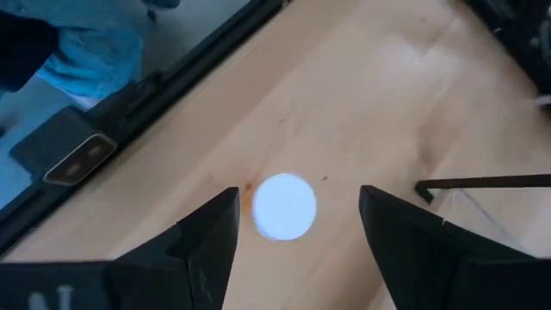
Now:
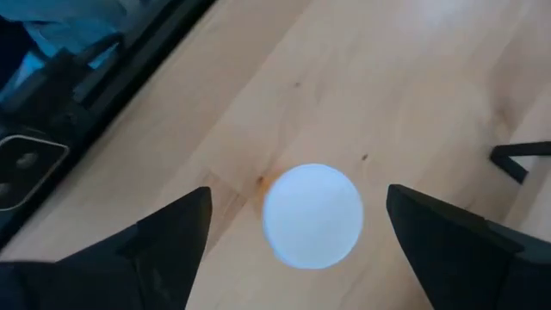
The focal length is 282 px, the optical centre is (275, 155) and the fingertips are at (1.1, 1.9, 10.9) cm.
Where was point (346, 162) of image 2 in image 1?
[312, 179]
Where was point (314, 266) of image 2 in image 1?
[284, 238]
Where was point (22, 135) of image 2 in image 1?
[99, 134]
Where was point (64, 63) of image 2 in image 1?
[131, 88]
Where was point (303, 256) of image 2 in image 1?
[277, 231]
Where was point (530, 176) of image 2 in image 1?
[434, 201]
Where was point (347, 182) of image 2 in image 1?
[310, 191]
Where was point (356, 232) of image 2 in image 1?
[311, 221]
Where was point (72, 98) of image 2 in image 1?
[123, 111]
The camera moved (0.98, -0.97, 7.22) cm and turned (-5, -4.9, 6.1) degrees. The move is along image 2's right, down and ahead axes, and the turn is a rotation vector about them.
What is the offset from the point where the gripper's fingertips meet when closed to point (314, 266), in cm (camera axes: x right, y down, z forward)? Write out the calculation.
Same point in image 1: (284, 238)
Lens distortion: small
Without the rotation = (284, 238) rotated by (5, 4.9, -6.1) degrees = (315, 210)
Disparity in y = 210 - 266 = -56 px
Pixels from centre = 210 - 155 = 55 px
Depth = (focal length × move down - pixels from centre × move ahead) / disparity = (282 × (-0.97) - 55 × 7.22) / (-56) = (-273.54 - 397.1) / (-56) = -670.64 / (-56) = 12.0 cm
Right of the camera = (x - centre x) × depth / focal length = (314 - 275) × 12.0 / 282 = 1.7 cm
Down from the camera = (y - centre y) × depth / focal length = (266 - 155) × 12.0 / 282 = 4.7 cm
From the fingertips = (right, down, depth) - fingertips = (1.7, 4.7, 12.0) - (1.1, 1.9, 10.9) = (0.6, 2.8, 1.1) cm
Would closing now pinch that exact spot? no
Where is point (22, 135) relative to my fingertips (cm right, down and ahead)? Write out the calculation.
Same point in image 1: (99, 134)
Lens distortion: small
Without the rotation = (99, 134) rotated by (5, 4.9, -6.1) degrees = (127, 128)
Disparity in x = 127 - 22 = 105 px
Pixels from centre = 127 - 275 = -148 px
Depth = (focal length × move right - pixels from centre × move ahead) / disparity = (282 × 0.98 - (-148) × 7.22) / 105 = (276.36 - (-1068.56)) / 105 = 1344.92 / 105 = 12.8 cm
Right of the camera = (x - centre x) × depth / focal length = (22 - 275) × 12.8 / 282 = -11.5 cm
Down from the camera = (y - centre y) × depth / focal length = (135 - 155) × 12.8 / 282 = -0.9 cm
From the fingertips = (right, down, depth) - fingertips = (-11.5, -0.9, 12.8) - (1.1, 1.9, 10.9) = (-12.6, -2.8, 1.9) cm
Would closing now pinch that exact spot? no
